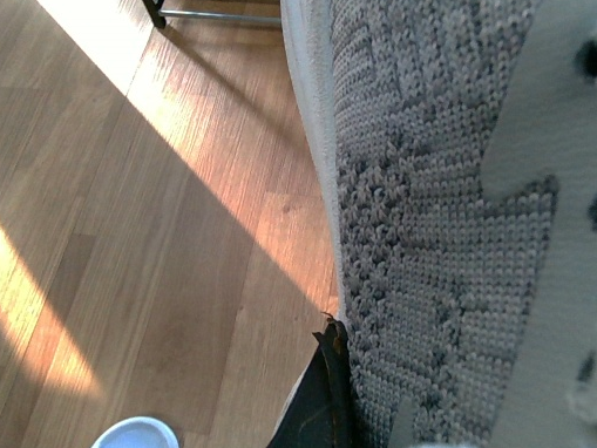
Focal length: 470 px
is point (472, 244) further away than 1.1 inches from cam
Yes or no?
yes
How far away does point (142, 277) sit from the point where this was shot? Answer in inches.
23.1 inches
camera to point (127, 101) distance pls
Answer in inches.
27.9 inches
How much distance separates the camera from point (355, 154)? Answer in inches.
3.2 inches
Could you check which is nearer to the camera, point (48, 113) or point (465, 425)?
point (465, 425)
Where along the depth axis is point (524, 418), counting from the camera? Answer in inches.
2.3 inches
